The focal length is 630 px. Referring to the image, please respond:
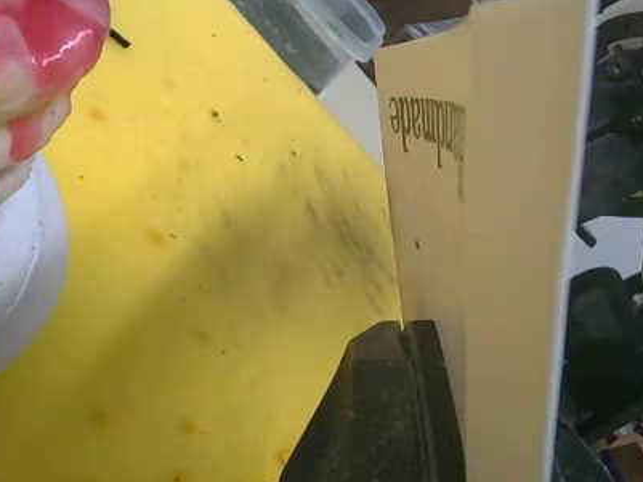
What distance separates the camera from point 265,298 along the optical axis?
0.229m

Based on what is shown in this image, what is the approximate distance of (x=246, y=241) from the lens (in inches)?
9.58

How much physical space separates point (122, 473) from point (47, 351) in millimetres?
34

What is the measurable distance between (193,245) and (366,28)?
34.9cm

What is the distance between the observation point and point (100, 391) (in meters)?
0.153

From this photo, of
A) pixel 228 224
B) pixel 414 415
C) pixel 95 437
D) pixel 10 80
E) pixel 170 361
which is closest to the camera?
pixel 414 415

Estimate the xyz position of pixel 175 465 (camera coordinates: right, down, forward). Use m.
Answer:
(-0.036, 0.055, 0.154)

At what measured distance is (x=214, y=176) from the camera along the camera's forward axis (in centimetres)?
25.5

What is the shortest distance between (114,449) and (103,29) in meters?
0.090

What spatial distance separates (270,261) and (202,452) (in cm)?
9.6

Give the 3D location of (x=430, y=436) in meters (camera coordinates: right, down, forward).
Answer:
(0.011, 0.020, 0.062)

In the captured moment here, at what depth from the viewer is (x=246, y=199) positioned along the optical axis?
262mm

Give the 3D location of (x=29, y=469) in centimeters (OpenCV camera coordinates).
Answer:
(-5.9, 4.6, 12.8)

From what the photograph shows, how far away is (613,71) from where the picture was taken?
157 mm

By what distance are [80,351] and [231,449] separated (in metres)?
0.048

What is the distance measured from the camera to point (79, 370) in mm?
152

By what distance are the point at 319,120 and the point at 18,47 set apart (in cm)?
30.2

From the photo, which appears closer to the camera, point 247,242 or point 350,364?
point 350,364

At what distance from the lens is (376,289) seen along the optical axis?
0.983ft

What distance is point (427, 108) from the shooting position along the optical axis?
0.080 m

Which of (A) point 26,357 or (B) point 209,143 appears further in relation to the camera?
(B) point 209,143

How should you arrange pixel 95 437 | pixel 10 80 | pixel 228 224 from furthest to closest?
pixel 228 224, pixel 95 437, pixel 10 80

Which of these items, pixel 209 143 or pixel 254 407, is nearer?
pixel 254 407
